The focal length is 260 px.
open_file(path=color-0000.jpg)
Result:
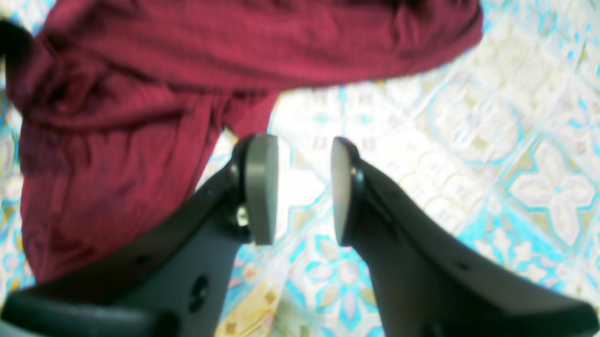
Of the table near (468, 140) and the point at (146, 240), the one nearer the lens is the point at (146, 240).
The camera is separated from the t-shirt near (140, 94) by 23.1cm.
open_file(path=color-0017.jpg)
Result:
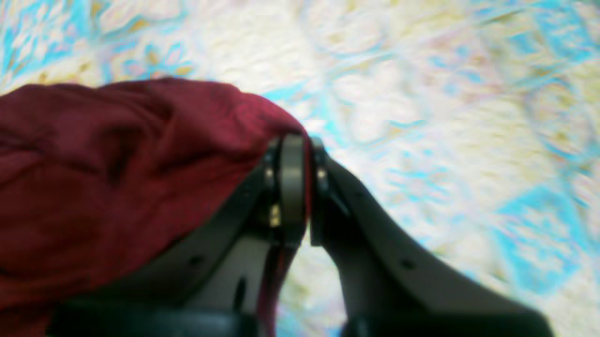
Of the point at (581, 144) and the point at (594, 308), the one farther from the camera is the point at (581, 144).
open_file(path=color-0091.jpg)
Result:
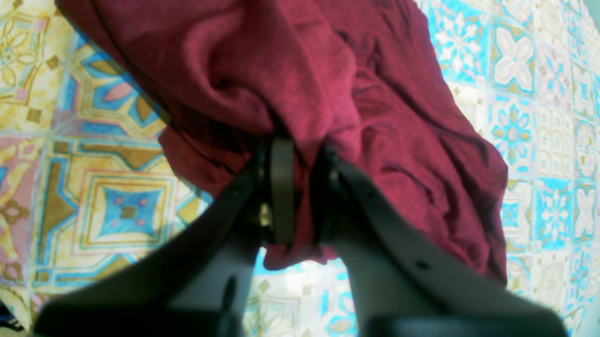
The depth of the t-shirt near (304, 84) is 11.7cm.
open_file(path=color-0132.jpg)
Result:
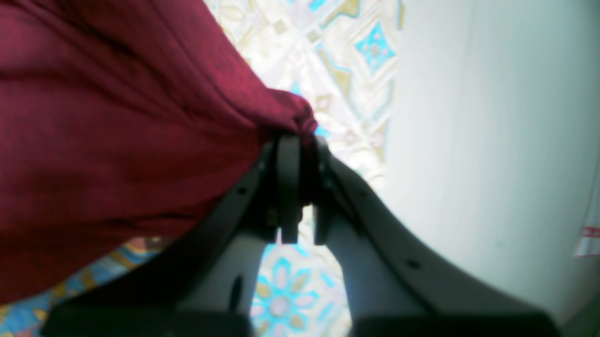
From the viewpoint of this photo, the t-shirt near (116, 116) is 12.3cm away.
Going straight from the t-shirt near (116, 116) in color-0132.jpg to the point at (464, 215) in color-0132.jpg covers 29.8cm.
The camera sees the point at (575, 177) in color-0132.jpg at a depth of 34.1cm.
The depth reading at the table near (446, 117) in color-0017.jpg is 23.9cm.
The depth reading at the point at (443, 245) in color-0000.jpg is 6.1cm.
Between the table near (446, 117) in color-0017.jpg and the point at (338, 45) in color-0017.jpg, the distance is 12.1cm.
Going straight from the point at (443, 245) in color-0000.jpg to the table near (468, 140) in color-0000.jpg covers 21.5cm.
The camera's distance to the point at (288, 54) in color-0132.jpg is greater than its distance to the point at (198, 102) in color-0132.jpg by 3.8cm.
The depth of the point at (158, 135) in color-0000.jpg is 22.5cm.
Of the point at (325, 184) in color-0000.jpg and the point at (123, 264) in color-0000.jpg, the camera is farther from the point at (325, 184) in color-0000.jpg.
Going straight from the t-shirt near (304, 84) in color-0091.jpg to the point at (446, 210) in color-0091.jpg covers 17.0cm.
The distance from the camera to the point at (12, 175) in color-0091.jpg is 13.8cm.
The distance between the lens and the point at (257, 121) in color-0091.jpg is 12.0cm.
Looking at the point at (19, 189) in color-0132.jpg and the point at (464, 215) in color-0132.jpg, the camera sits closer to the point at (19, 189) in color-0132.jpg.
